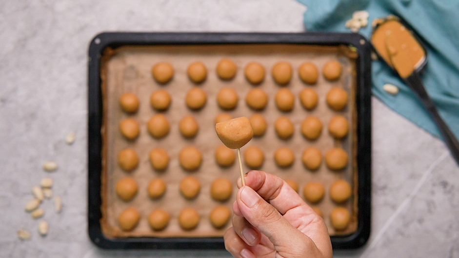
Q: distance between the black baking tray at pixel x=220, y=40 and the point at x=341, y=179? Roughly is fine. Spell it out.

Twenty-six centimetres.

I want to know how far the black baking tray is from the camera. Roughly is fine. Spell it out.

Sixty-one centimetres.

Looking at this photo, what's the depth of the wooden toothpick? Roughly is fine. Spell it out.

Forty centimetres.

How far back from the lens is the point at x=9, y=69? Roughly is fine. Spell it out.

Sixty-five centimetres.

How much distance separates the camera from the point at x=381, y=180? Roughly is fine. Spell it out.

Sixty-five centimetres.

What distance is the point at x=341, y=179 from the camera at? Roughly is fine. Spell it out.

Sixty-four centimetres.

